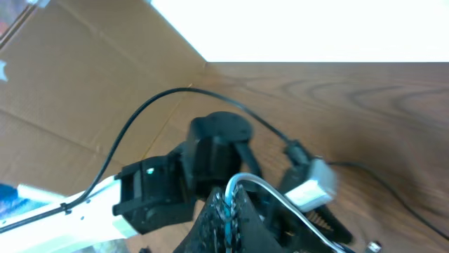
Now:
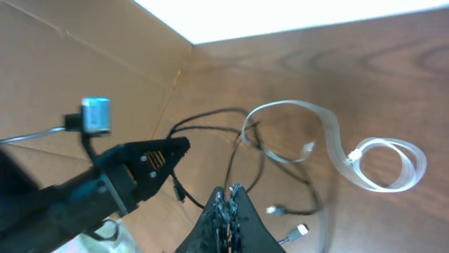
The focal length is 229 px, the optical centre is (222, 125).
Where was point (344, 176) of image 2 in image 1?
hidden
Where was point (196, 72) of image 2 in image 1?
[206, 86]
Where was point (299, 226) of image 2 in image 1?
hidden
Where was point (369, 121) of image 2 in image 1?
[351, 147]
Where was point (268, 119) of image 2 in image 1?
[265, 135]
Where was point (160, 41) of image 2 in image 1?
[178, 54]
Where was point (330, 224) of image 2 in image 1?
hidden
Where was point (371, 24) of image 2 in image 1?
[362, 67]
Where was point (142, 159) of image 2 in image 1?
moved
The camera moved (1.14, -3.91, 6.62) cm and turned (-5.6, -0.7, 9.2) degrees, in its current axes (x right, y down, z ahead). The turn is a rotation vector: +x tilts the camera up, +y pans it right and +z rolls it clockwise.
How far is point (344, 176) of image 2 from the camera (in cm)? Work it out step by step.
In image 1: hidden, so can't triangulate
Depth by eye ≈ 41.2 cm
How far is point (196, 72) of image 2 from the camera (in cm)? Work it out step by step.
In image 1: (206, 86)
Lens distortion: small
Corrected for the turn = (206, 86) rotated by (5.6, 0.7, -9.2) degrees = (201, 66)
Shift in y = 66 − 72 = -6 px, too small to triangulate
Depth by eye ≈ 89.4 cm
